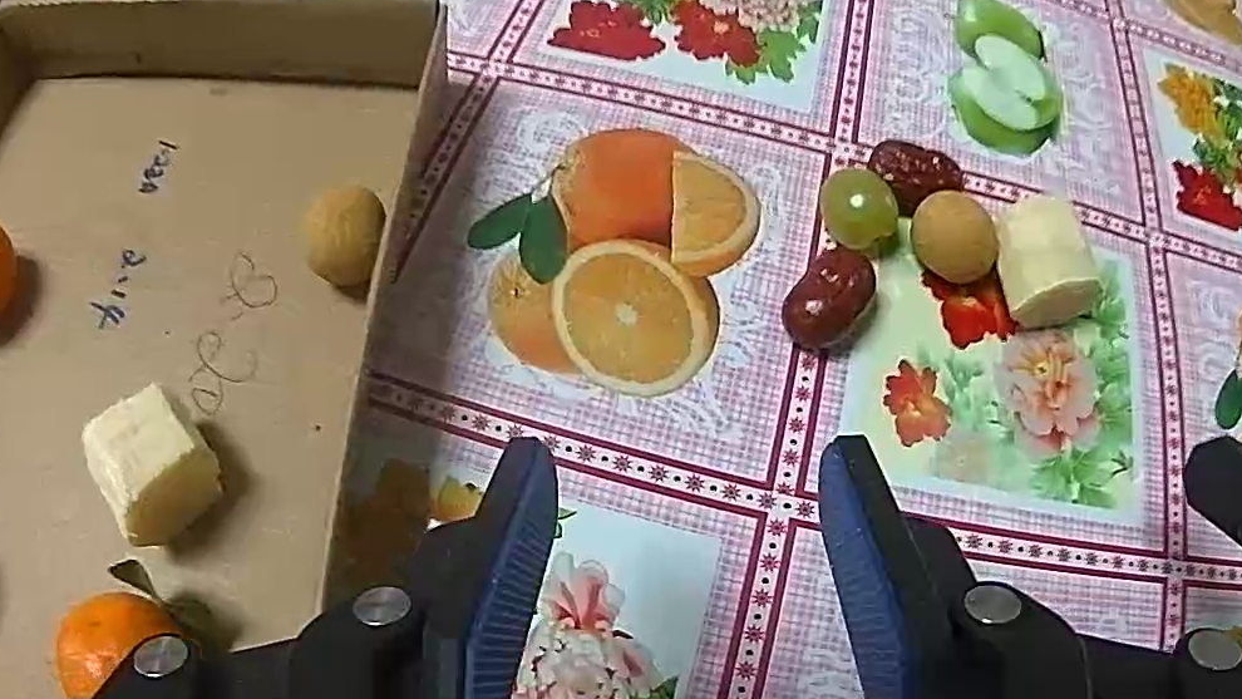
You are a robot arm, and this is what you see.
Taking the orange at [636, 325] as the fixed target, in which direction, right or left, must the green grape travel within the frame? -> left
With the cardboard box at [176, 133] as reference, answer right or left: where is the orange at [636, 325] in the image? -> right
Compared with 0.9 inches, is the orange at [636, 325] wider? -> yes
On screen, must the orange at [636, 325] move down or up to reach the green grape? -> up
